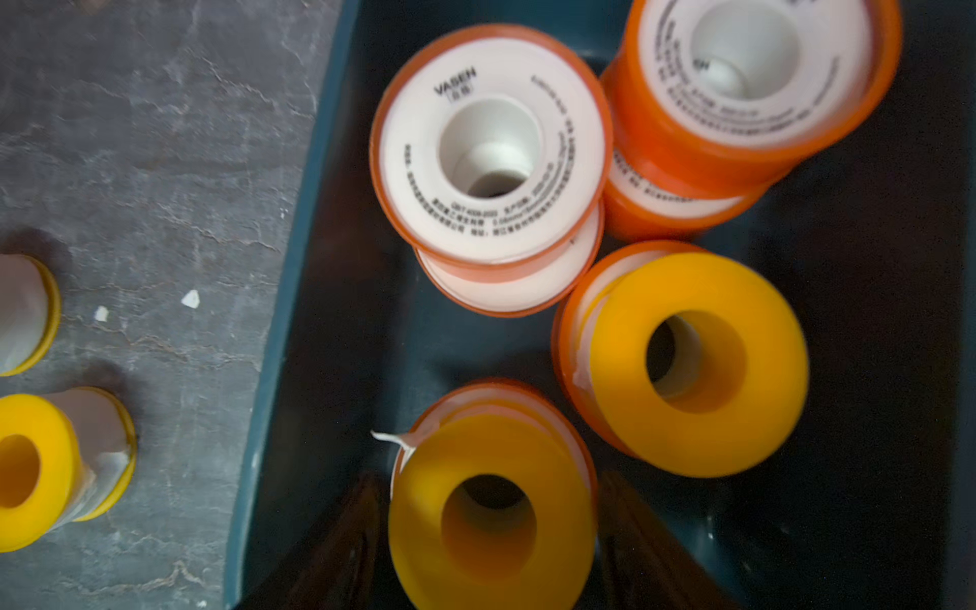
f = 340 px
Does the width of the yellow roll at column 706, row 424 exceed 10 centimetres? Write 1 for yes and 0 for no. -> 0
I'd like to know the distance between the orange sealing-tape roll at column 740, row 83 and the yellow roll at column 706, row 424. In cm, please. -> 10.0
